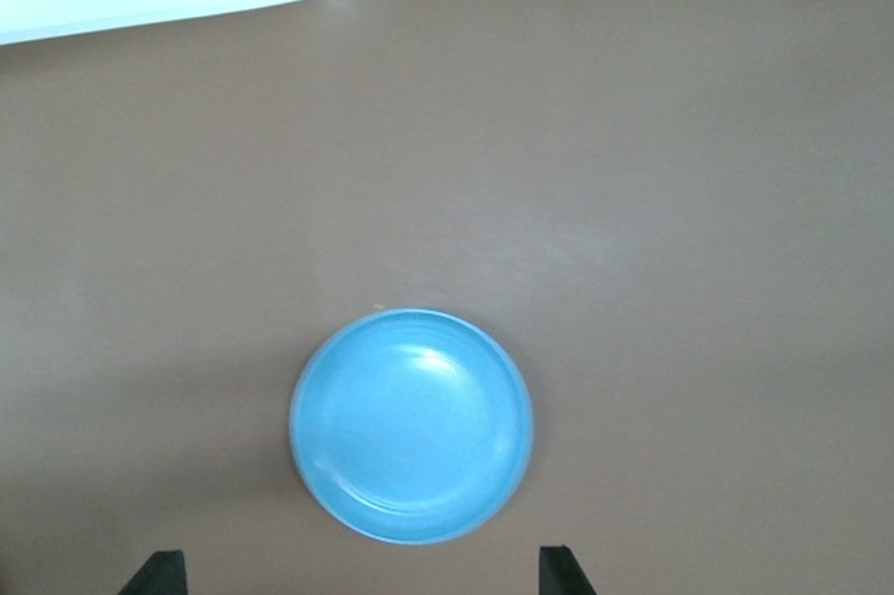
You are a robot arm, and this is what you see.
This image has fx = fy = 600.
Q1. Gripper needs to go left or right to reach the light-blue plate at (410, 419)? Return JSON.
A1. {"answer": "right"}

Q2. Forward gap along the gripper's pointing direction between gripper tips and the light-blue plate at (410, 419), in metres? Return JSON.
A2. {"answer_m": 0.346}

